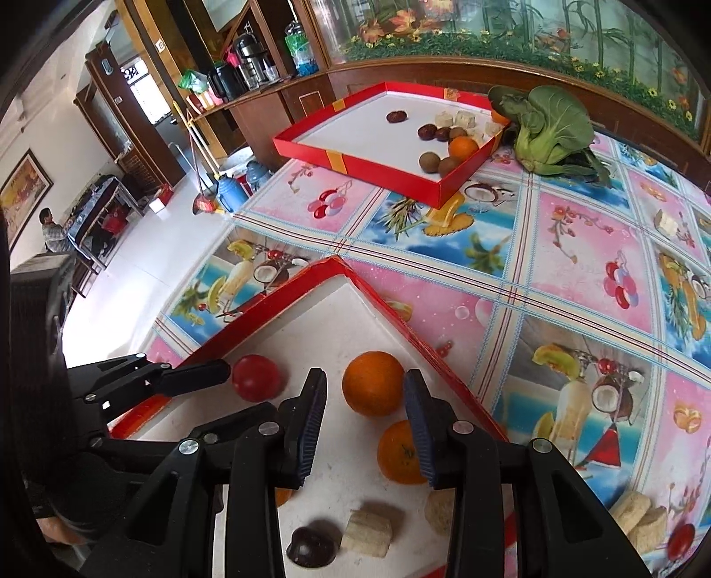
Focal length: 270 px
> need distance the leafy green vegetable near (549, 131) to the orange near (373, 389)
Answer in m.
Around 0.287 m.
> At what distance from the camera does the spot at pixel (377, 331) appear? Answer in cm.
Around 18.0 cm.
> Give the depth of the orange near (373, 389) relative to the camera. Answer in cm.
Around 12.9 cm.
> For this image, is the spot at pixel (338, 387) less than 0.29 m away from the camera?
Yes.
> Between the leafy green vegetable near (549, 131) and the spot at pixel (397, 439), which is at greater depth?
The leafy green vegetable near (549, 131).
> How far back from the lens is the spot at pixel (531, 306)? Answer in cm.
Around 16.4 cm.
